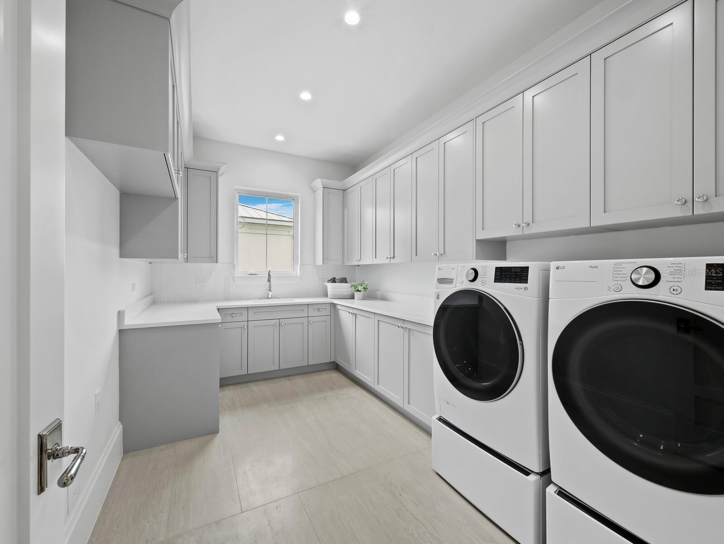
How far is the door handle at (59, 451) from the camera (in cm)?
58.7
